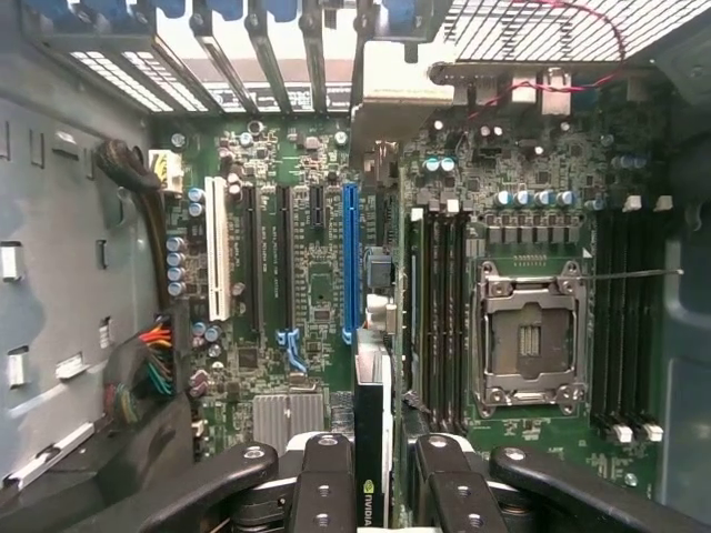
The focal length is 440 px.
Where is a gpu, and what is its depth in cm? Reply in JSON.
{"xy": [373, 444], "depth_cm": 12.0}
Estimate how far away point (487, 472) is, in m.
0.10
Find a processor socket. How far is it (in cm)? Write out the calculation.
Location: (528, 333)
Edges: (528, 277), (528, 404)
Size in pixels = 404 - 277 = 127 px
Actual size ≈ 8.4 cm
Distance = focal length * actual size / size in pixels = 440 * 8.4 / 127 = 29.1 cm
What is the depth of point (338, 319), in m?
0.28
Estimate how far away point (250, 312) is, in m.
0.28
